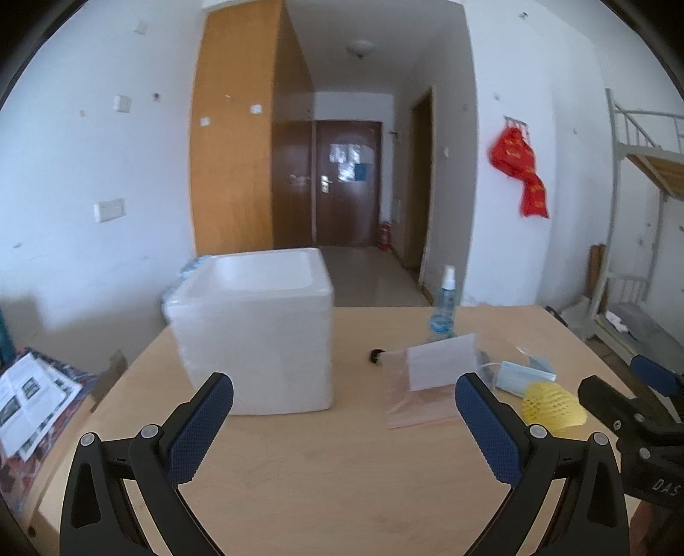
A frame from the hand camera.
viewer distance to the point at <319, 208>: 152.6 inches
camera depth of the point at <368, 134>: 134.2 inches
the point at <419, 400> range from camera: 12.7 inches
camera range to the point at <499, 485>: 7.4 inches
